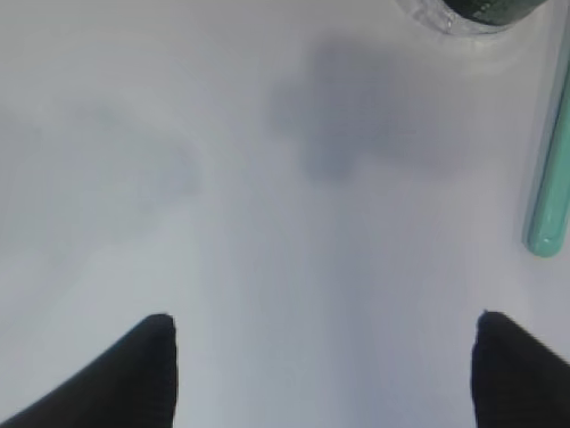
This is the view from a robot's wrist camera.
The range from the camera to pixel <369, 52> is 0.263 metres.
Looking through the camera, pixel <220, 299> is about 0.262 metres away.
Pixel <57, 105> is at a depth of 0.255 metres.
